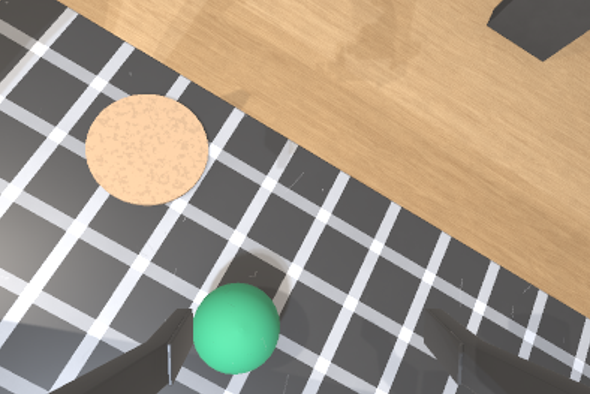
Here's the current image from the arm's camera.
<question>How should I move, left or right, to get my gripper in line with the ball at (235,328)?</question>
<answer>left</answer>
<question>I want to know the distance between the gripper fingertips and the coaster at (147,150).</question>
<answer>around 25.7 centimetres</answer>
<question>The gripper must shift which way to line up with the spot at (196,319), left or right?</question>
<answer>left</answer>
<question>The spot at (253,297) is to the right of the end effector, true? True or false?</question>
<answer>false</answer>
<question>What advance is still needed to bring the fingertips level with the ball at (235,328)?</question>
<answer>around 12.0 centimetres</answer>
